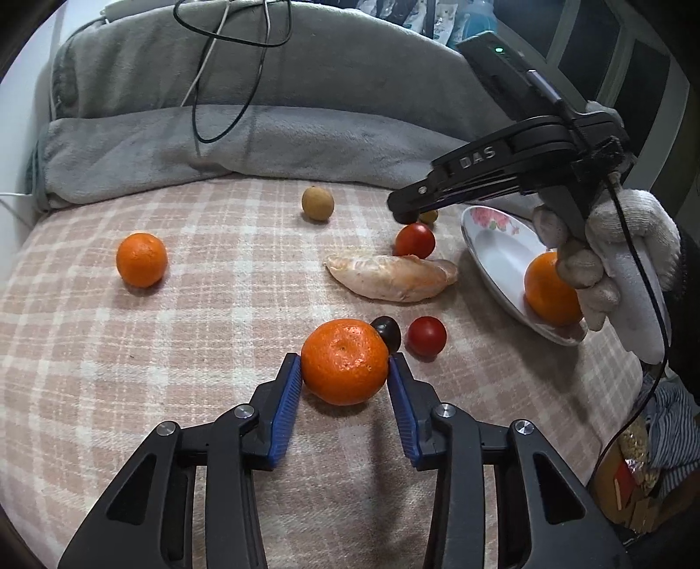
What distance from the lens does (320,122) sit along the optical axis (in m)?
0.231

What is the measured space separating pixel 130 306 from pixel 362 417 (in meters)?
0.154

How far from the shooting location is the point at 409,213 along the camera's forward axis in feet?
0.653

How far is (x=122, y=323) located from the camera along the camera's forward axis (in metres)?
0.122

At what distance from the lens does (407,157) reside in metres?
0.281

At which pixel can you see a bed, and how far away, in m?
(131,372), 0.107 m

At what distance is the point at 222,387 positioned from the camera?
120 mm

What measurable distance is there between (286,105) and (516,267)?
1.019 feet

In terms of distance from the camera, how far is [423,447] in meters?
0.066

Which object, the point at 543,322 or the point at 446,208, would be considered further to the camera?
the point at 446,208

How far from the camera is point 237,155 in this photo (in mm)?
220

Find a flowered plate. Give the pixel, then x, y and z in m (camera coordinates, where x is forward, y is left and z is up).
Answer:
(495, 245), at (0.261, -0.166, 0.050)

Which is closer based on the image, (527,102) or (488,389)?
(527,102)

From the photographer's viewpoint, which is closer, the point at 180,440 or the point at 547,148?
the point at 180,440

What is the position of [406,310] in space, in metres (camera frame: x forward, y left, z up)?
(0.184, -0.044, -0.013)

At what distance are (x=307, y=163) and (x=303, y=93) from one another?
0.284ft

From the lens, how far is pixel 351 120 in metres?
0.245

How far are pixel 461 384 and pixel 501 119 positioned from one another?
37.8 cm

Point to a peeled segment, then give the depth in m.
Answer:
[394, 278], 0.166 m

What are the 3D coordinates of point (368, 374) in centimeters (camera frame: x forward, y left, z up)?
(10.8, -1.0, -3.5)
